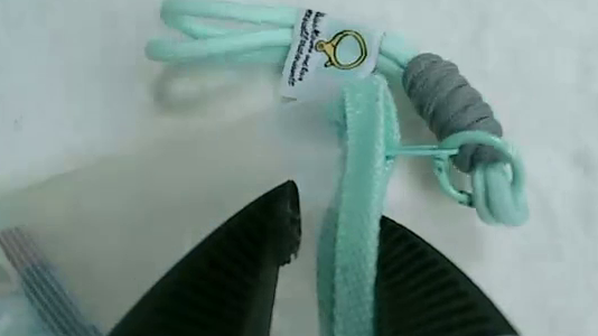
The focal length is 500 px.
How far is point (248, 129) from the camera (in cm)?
17.6
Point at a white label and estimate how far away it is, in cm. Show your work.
Position in the image: (334, 52)
Opposite edges: (289, 50), (369, 72)
Size in the image = √((369 - 289)² + (72 - 50)²) = 83 px
Physical size ≈ 2.9 cm
Depth = focal length · physical size / size in the image = 500 · 2.9 / 83 = 17.5 cm
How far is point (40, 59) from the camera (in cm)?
19.5
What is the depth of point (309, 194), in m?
0.169
